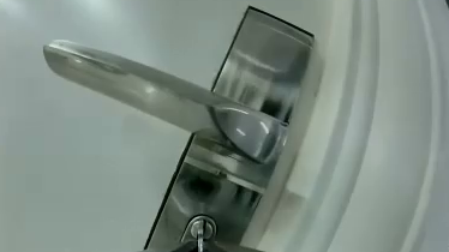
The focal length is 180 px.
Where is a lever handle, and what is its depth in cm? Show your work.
Pixel: (165, 96)
Edges: (155, 116), (172, 75)
Size in pixels = sqrt((172 - 155)**2 + (116 - 75)**2) = 44 px
Real size ~ 2.0 cm
Depth = focal length * real size / size in pixels = 180 * 2.0 / 44 = 8.2 cm
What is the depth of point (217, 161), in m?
0.129
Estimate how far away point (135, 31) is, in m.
0.147
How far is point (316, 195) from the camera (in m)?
0.109
